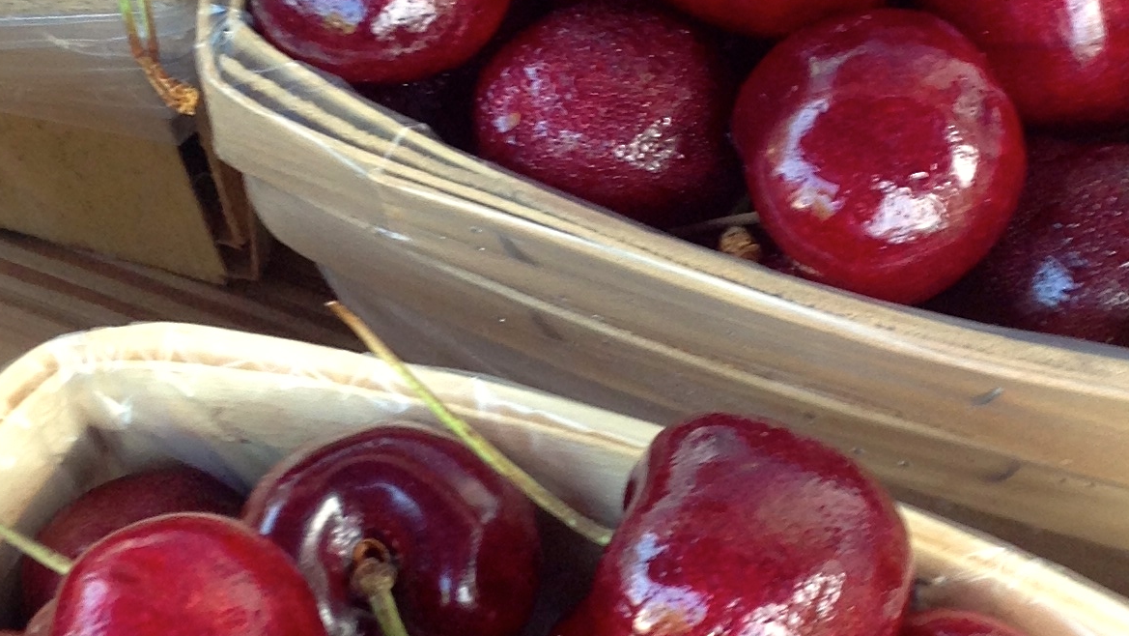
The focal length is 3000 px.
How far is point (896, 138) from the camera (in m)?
0.255
